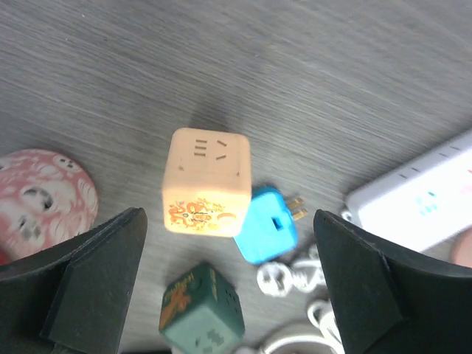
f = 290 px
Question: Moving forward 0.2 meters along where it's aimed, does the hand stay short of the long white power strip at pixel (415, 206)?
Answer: No

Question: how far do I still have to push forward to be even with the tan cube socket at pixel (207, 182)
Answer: 29 millimeters

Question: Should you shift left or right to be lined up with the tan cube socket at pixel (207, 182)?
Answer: Left

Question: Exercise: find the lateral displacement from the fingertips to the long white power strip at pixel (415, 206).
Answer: Right: 168 millimeters

